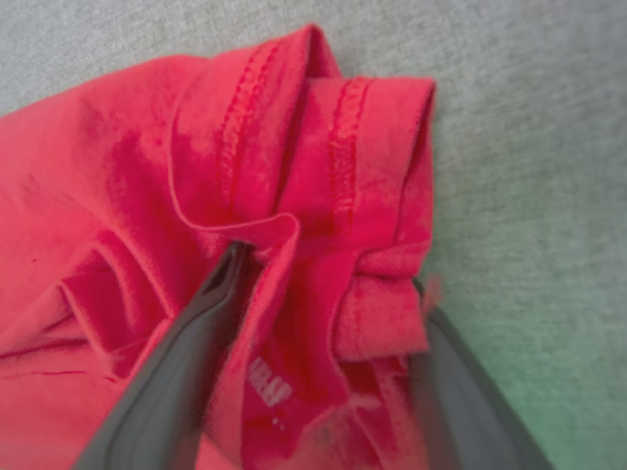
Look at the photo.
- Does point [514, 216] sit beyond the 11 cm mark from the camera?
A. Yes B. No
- B
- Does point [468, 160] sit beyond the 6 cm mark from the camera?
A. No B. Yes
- B
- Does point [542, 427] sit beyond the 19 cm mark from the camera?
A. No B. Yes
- A
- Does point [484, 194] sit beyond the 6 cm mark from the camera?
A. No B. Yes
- B
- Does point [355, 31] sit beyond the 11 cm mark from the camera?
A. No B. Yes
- A
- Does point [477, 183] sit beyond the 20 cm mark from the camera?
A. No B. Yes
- A
